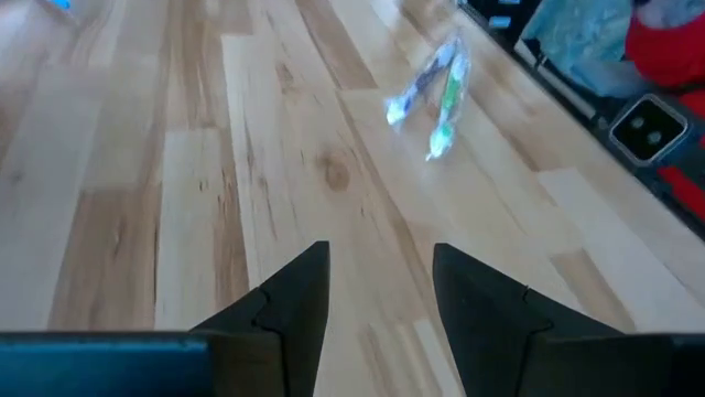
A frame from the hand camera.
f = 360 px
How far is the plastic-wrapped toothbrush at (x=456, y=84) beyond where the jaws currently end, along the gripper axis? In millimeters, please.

around 256 millimeters

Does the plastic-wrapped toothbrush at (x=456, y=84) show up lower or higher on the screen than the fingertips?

higher

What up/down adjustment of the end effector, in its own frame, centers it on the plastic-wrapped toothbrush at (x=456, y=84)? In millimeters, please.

up: 45 millimeters

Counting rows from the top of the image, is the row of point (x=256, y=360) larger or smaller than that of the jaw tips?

larger

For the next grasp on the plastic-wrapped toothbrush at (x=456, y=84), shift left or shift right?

right

